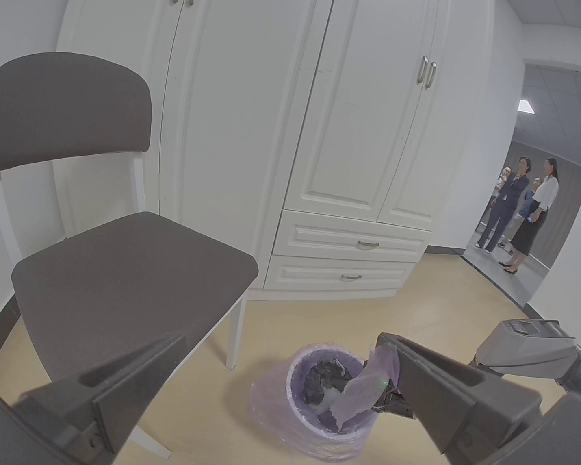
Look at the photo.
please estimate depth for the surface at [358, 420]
Around 35.4 cm
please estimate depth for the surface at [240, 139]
Around 56.4 cm
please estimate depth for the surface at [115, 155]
Around 47.3 cm
